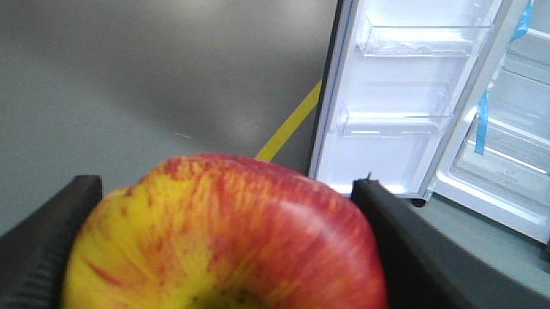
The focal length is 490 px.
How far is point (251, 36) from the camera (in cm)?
230.6
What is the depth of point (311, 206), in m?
0.09
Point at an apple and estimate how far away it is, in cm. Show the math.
Position in the image: (224, 250)
Edge pixels: (72, 250), (376, 250)
Size in pixels = 376 - 72 = 304 px
True size: about 5.7 cm
Depth = focal length * true size / size in pixels = 490 * 5.7 / 304 = 9.2 cm
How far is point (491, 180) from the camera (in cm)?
151.8
